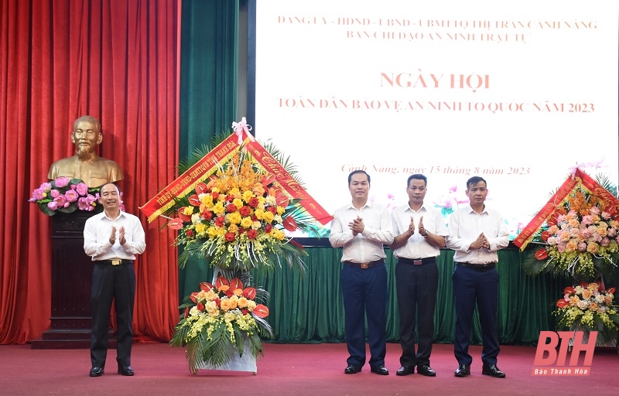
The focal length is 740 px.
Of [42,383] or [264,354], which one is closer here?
[42,383]

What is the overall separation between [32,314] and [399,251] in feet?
11.1

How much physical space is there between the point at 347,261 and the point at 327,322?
5.90 ft

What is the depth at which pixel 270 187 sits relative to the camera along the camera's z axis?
4.87 meters

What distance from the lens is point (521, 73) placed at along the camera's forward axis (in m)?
6.48

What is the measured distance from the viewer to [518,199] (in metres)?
6.39

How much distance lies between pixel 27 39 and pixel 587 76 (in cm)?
494

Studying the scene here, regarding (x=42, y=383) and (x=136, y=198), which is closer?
(x=42, y=383)

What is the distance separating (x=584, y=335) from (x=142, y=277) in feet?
12.3

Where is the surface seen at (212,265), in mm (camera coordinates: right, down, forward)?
(-631, 440, 4785)

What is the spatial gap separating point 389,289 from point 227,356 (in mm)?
2319

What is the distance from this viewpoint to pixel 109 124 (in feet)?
21.5

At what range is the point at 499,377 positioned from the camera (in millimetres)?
4695

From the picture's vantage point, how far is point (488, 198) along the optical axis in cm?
638

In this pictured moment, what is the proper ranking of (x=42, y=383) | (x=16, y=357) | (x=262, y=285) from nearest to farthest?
(x=42, y=383), (x=16, y=357), (x=262, y=285)

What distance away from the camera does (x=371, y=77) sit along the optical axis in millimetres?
6465

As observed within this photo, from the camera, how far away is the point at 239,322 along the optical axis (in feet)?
15.1

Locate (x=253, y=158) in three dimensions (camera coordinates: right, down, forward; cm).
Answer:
(-38, -26, 494)

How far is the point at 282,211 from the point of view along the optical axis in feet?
15.6

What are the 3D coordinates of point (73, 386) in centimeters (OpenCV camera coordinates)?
(-137, 109, 427)

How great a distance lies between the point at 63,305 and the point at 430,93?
141 inches

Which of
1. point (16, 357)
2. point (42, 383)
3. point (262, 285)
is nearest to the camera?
point (42, 383)
